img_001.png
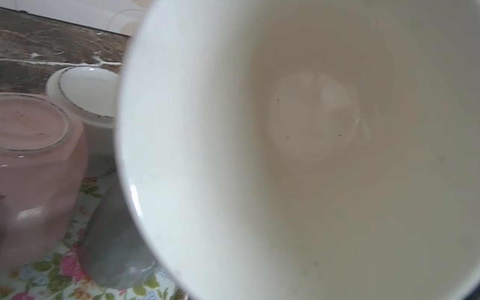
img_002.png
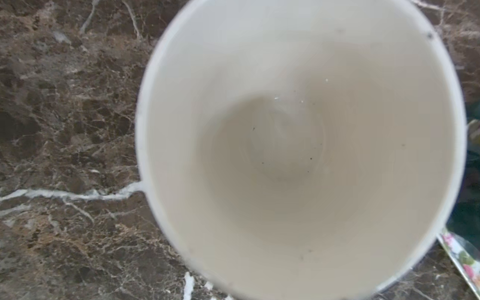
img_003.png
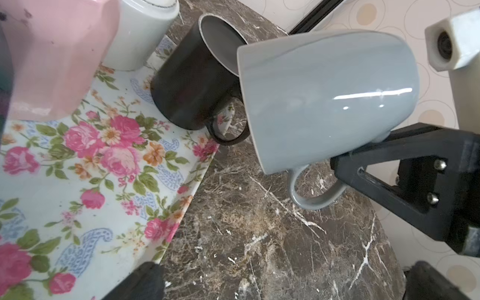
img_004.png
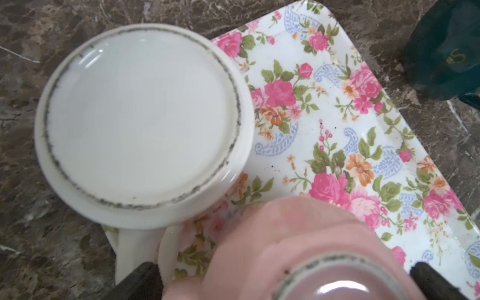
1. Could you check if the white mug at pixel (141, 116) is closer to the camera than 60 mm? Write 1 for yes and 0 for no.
0
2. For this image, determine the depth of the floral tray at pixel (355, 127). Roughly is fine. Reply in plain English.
Its depth is about 195 mm.
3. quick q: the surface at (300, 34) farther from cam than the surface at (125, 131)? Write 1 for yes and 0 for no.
1
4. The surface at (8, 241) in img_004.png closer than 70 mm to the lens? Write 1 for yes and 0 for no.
0
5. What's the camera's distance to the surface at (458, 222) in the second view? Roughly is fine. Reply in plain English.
Depth: 152 mm.
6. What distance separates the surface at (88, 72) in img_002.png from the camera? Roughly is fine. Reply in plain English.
213 mm from the camera.
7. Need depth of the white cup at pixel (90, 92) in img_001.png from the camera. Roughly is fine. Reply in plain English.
About 270 mm.
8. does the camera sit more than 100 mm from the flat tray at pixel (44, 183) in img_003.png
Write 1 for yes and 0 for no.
1
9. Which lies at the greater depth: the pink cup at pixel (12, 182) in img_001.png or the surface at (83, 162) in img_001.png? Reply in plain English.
It's the surface at (83, 162) in img_001.png.
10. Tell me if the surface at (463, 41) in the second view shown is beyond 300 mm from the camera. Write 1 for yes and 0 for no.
0
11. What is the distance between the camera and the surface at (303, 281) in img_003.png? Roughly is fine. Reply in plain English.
The surface at (303, 281) in img_003.png sits about 331 mm away.
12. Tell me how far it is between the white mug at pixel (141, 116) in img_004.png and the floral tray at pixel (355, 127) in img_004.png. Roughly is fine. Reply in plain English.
roughly 161 mm
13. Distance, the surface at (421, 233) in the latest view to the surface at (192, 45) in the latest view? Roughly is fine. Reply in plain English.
Approximately 206 mm.
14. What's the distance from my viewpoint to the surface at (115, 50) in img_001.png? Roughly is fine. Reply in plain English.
Depth: 467 mm.
